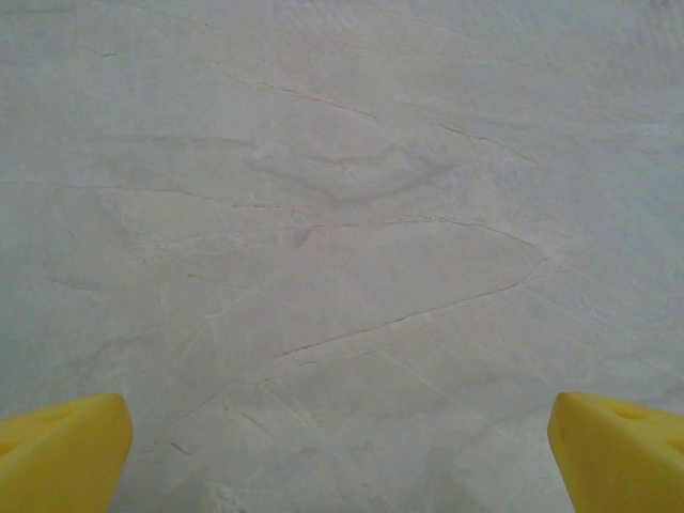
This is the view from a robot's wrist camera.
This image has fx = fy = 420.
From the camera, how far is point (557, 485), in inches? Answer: 5.0 inches
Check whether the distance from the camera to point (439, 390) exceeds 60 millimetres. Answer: yes
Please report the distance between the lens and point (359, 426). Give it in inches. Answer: 5.2 inches
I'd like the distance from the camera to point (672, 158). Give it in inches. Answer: 8.4 inches
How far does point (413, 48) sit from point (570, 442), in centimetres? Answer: 24.3 centimetres
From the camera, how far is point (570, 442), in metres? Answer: 0.087 metres
